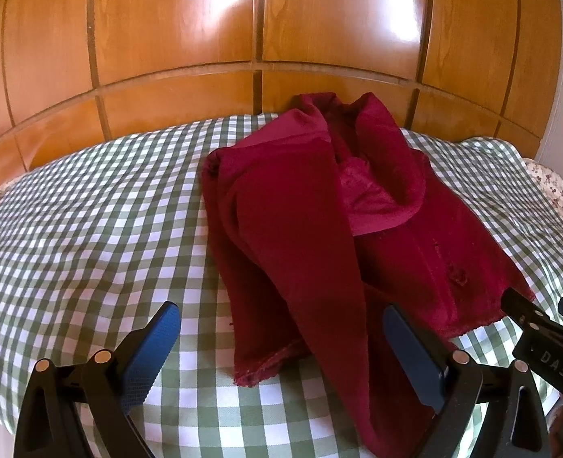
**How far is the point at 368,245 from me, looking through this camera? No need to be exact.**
~23cm.

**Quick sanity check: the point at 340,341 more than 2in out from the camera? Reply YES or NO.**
YES.

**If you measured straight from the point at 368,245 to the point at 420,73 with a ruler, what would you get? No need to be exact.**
~56cm.

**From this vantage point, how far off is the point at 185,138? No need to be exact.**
~43cm.

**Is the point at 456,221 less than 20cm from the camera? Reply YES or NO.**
NO.

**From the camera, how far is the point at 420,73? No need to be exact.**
~48cm.

